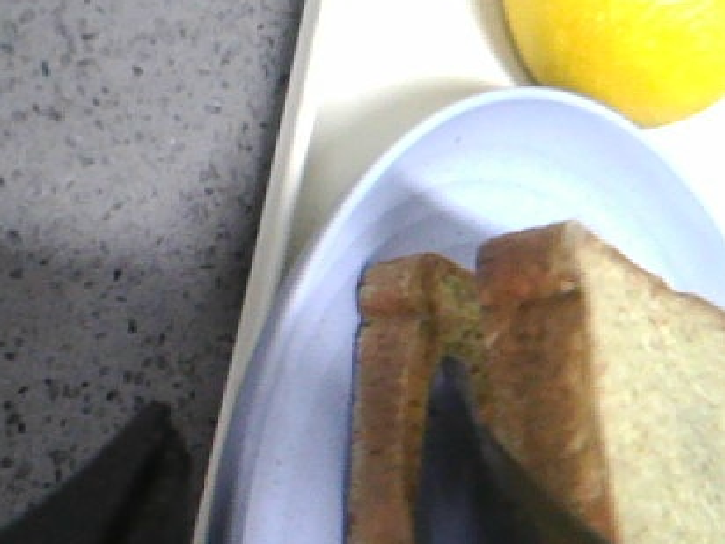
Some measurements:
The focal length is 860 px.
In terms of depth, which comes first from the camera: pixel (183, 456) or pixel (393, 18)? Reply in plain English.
Pixel (183, 456) sits closer.
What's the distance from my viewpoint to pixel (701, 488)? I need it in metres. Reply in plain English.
Approximately 0.16 m.
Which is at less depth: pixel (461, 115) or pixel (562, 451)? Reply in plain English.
pixel (562, 451)
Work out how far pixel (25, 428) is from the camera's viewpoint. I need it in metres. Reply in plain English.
Looks like 0.15 m.
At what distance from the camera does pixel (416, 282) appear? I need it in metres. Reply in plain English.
Roughly 0.17 m from the viewpoint.
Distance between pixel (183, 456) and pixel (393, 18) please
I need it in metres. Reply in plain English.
Roughly 0.13 m in a straight line.
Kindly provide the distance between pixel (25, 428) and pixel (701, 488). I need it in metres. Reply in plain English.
I get 0.12 m.
